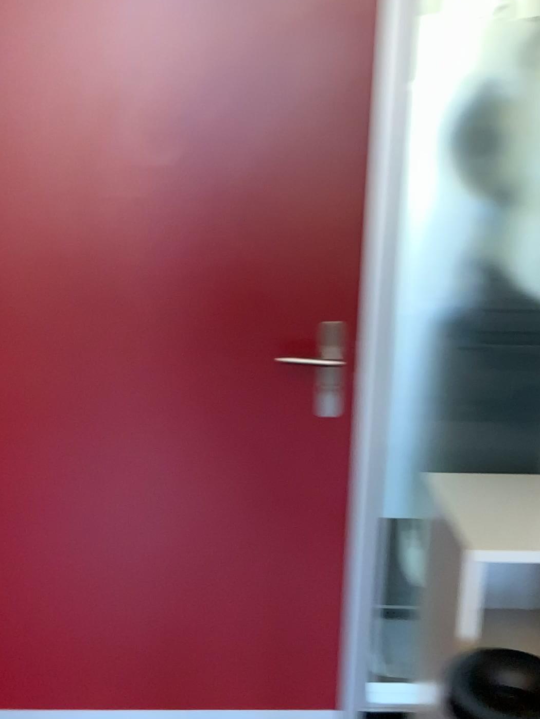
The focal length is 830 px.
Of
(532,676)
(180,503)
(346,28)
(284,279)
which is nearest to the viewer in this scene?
(532,676)

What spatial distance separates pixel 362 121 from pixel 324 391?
0.61 meters

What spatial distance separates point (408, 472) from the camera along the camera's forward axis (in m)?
1.98

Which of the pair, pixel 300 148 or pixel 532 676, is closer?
pixel 532 676

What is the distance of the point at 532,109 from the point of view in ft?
6.17

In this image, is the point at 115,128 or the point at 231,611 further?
the point at 231,611

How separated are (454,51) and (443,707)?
1341mm

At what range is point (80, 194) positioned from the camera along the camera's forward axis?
1.84 meters

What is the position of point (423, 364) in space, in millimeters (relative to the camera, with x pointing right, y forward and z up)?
(362, 1931, -11)

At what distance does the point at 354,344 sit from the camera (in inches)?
75.0

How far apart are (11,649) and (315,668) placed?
0.78m

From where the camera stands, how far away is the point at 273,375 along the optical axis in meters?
1.93

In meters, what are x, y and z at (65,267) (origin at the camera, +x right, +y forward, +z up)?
(-0.46, 1.88, 0.20)

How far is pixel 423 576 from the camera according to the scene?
7.25 feet

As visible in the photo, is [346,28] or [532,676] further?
[346,28]

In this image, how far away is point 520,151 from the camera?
1.90 m

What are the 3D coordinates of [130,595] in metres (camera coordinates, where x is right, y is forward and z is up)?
(-0.35, 2.07, -0.59)

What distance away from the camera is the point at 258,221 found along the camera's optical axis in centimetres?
184

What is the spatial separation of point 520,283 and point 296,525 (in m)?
0.80

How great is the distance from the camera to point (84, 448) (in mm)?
1981

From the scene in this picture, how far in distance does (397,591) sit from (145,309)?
0.95 meters

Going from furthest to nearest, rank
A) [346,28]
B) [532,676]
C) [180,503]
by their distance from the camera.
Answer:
[180,503], [346,28], [532,676]

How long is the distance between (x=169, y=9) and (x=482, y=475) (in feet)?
3.98
